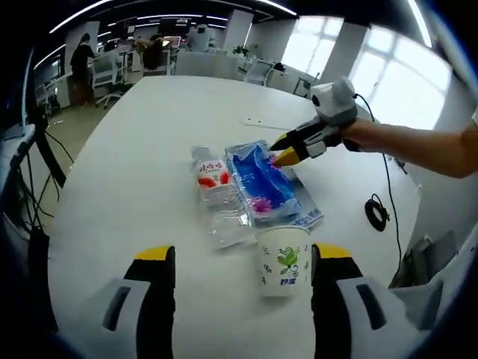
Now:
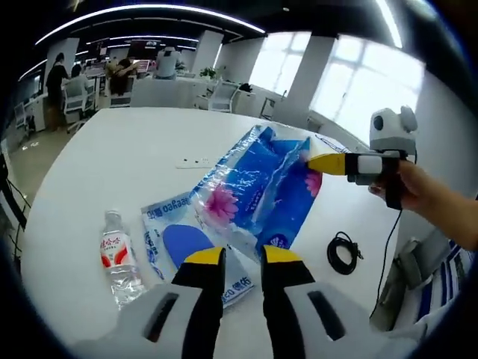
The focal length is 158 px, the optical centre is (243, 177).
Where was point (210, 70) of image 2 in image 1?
[243, 48]
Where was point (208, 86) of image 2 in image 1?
[240, 63]
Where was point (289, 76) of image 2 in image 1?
[322, 60]
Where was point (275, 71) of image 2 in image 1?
[308, 53]
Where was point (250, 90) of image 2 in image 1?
[283, 69]
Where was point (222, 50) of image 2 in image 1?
[253, 29]
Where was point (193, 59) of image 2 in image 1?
[224, 37]
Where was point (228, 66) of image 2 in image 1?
[260, 46]
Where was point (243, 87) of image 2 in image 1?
[277, 67]
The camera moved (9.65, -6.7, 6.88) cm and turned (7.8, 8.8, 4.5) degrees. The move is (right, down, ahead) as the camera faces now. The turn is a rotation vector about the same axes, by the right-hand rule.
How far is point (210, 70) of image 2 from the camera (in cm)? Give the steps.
In image 1: (243, 48)
Lens distortion: too large to triangulate
Depth ≈ 277.9 cm
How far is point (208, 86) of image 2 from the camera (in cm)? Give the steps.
In image 1: (240, 63)
Lens distortion: too large to triangulate
Depth ≈ 259.9 cm
